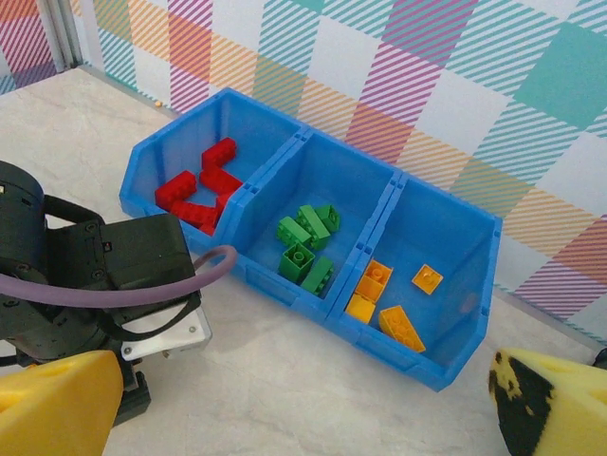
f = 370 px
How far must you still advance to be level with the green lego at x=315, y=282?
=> 33.0 cm.
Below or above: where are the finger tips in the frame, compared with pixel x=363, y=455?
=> Above.
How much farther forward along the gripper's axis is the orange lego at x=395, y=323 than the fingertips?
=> 30.9 cm.
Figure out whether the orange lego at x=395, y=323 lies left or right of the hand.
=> Right.
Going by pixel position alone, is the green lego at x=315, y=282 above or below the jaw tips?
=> Above.
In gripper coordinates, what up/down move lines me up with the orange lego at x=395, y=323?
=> 24.8 cm down.
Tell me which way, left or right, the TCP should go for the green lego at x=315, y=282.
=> Right.
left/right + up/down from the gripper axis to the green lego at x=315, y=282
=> 1.7 cm right, 19.9 cm down.
